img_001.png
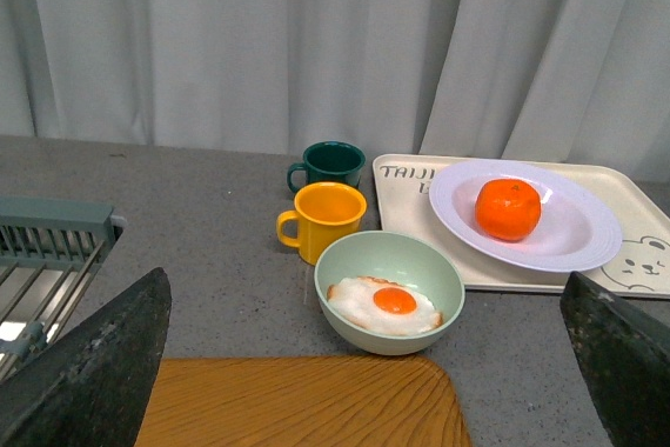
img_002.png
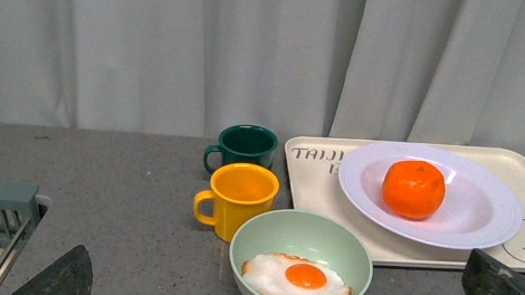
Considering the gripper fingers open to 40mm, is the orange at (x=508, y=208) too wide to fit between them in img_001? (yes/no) Yes
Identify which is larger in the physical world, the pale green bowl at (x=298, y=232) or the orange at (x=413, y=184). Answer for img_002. The pale green bowl
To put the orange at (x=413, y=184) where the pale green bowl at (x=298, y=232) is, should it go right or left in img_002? Left
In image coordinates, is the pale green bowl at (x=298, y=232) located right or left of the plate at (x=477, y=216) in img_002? Left
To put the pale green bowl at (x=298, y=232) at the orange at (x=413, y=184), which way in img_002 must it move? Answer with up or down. Up
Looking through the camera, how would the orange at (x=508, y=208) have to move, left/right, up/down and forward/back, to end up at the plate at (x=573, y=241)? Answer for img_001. 97mm right; 42mm down; 39mm forward
